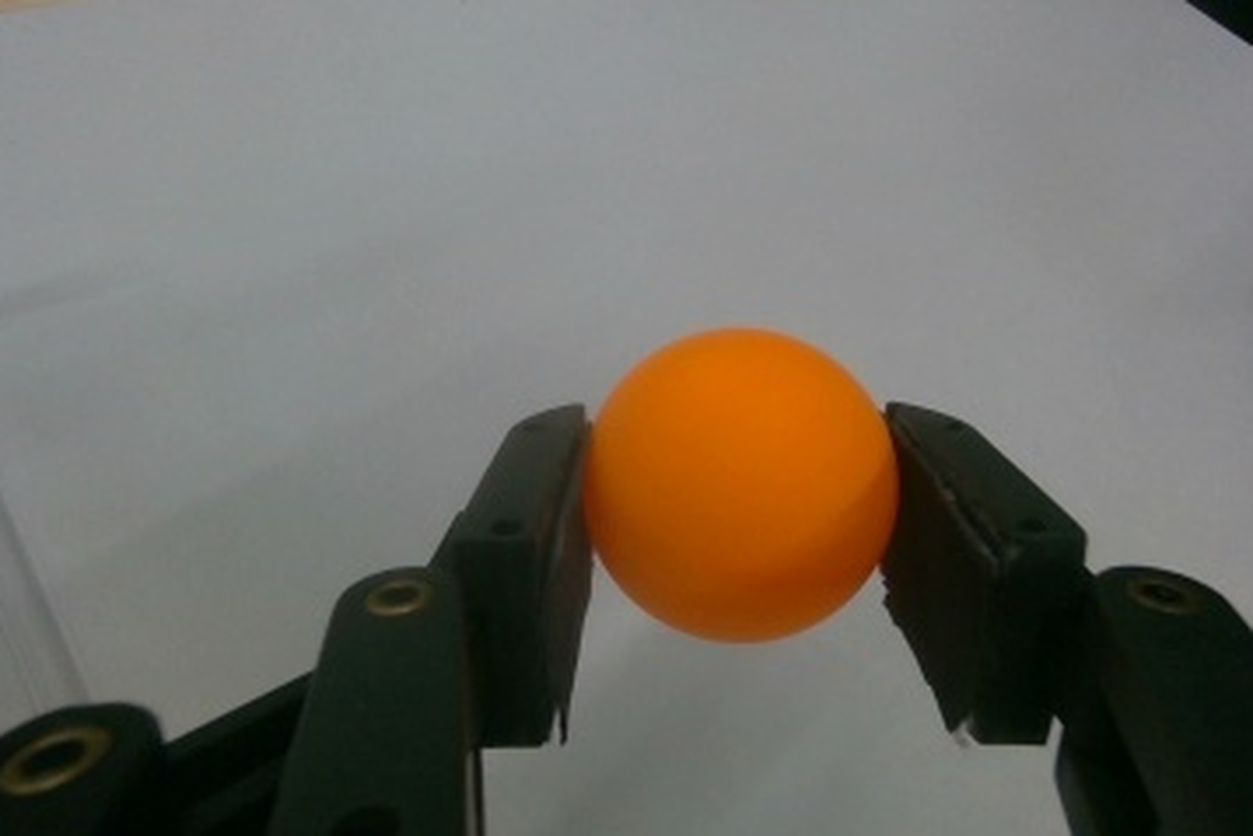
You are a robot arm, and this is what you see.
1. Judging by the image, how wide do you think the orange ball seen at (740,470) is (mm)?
34 millimeters
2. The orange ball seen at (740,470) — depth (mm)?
71 millimeters
